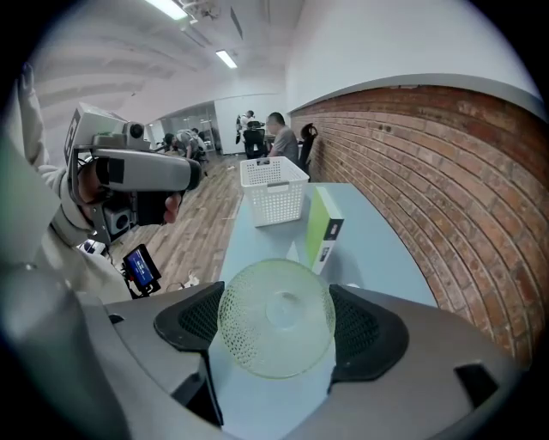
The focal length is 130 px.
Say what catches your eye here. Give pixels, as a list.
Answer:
- clear dimpled glass cup [276,316]

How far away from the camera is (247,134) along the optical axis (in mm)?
2761

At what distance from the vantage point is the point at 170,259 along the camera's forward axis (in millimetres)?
1274

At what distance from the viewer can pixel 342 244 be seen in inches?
19.44

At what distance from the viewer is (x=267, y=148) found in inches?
130.47

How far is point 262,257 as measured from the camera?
469 millimetres

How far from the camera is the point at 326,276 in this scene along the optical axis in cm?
39.8

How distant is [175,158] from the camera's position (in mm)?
72

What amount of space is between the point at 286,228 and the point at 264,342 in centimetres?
52.0

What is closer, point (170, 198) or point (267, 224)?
point (170, 198)

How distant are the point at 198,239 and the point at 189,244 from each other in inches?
5.41

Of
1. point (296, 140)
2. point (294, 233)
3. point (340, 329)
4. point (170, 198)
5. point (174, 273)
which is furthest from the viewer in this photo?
point (296, 140)

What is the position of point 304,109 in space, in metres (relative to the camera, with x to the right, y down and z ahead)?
(0.545, -2.097, 1.934)

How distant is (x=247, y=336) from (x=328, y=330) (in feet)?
0.164

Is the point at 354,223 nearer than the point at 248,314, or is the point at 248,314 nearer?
the point at 248,314

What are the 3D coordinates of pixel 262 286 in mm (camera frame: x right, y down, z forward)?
(-9, 42, 79)

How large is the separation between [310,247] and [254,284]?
364 mm

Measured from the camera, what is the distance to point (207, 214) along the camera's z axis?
6.258 ft
